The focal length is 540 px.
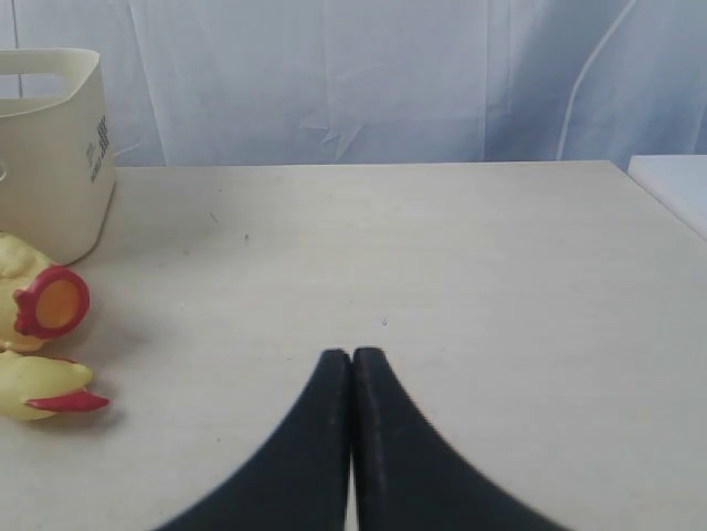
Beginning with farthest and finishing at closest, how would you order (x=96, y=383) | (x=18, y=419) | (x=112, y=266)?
(x=112, y=266), (x=96, y=383), (x=18, y=419)

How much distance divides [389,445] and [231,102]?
2.424 ft

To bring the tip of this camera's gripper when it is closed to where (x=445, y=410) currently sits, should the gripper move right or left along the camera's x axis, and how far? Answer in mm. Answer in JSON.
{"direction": "right", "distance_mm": 59}

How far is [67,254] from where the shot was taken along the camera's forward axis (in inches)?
19.71

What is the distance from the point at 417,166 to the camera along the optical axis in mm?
666

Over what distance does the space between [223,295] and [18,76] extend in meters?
0.440

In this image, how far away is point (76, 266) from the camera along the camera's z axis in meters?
0.487

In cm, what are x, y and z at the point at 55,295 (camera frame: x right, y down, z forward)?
(-19.7, 3.5, 36.6)

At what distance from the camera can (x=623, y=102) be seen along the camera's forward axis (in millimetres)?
779

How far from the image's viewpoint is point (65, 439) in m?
0.330

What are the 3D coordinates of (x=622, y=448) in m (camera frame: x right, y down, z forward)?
(0.160, 0.121, 0.325)

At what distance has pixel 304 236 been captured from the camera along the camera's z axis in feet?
1.740

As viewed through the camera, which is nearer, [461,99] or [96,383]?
[96,383]

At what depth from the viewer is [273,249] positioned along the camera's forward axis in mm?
509

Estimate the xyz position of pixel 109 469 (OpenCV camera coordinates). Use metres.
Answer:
(-0.137, 0.129, 0.312)

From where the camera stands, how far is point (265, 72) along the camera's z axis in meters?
0.741

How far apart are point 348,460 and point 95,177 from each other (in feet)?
1.737

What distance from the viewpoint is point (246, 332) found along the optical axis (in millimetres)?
410

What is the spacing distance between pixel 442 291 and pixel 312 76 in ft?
1.358

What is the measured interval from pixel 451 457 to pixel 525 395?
0.309 meters

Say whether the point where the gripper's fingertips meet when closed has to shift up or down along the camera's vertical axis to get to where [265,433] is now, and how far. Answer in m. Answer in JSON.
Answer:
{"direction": "down", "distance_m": 0.082}

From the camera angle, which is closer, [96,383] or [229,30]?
[96,383]

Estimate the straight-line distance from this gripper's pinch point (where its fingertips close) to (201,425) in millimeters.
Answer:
250

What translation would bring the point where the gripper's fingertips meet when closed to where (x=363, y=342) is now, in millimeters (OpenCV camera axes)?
(8, 40, 281)

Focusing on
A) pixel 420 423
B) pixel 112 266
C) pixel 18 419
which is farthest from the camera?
pixel 112 266

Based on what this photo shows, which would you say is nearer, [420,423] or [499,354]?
[420,423]

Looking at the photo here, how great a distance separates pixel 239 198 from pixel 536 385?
369 mm
